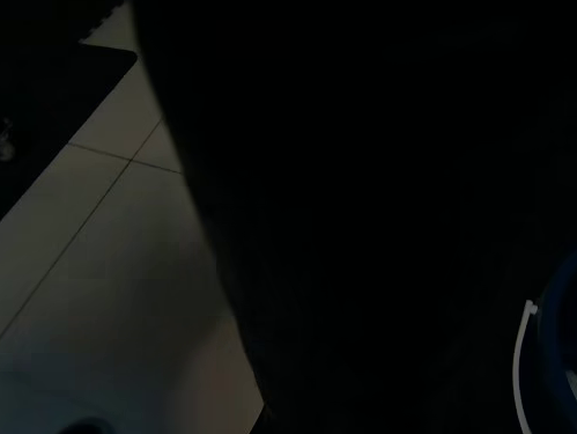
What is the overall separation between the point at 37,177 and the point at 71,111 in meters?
0.147

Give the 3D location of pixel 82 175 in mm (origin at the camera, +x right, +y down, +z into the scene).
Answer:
(-385, -77, 873)

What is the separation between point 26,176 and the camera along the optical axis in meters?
0.887

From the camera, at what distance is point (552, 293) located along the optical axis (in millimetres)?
394

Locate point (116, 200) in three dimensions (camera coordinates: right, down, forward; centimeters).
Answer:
(-31.2, -2.9, 84.6)

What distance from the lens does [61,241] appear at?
830 mm

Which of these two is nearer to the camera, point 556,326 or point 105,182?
point 556,326

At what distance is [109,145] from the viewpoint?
2.915ft

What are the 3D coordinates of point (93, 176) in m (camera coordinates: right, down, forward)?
(-0.364, -0.075, 0.870)

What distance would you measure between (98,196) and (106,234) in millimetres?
79

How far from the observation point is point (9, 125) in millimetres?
929

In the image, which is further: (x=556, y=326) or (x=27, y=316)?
(x=27, y=316)

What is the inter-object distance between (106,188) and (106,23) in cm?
38.1

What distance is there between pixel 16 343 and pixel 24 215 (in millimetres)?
233

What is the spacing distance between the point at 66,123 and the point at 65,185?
5.35 inches

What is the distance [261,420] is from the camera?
7.4cm

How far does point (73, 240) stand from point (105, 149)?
181mm

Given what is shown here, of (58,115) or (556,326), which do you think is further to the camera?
(58,115)

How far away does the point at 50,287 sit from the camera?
79.8 centimetres

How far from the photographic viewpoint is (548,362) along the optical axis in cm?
37.7

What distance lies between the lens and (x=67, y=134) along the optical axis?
0.908 meters
